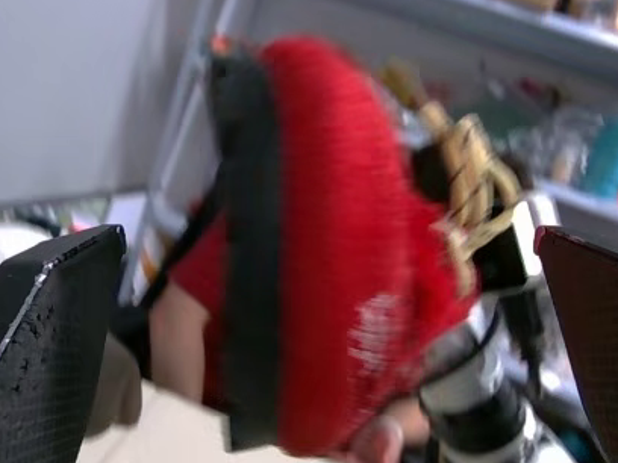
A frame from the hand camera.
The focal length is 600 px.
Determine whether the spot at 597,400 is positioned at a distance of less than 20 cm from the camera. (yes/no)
yes
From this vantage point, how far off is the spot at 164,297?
Looks like 91.9 cm.
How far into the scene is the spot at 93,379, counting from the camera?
Depth: 8.7 cm.
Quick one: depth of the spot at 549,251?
Estimated at 10.4 cm.
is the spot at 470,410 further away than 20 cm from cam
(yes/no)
yes
